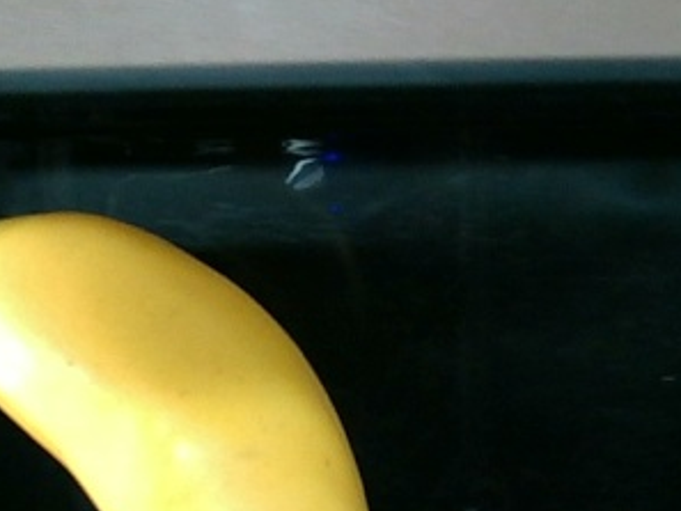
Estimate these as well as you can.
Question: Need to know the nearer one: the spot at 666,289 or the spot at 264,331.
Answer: the spot at 264,331

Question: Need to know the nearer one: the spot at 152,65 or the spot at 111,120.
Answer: the spot at 111,120

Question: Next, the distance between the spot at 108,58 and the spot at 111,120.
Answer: about 0.045 m

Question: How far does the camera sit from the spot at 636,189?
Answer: about 0.245 m

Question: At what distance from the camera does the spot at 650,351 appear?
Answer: about 0.252 m

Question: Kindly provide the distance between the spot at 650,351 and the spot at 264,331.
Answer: about 0.158 m

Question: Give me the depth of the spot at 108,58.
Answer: about 0.241 m

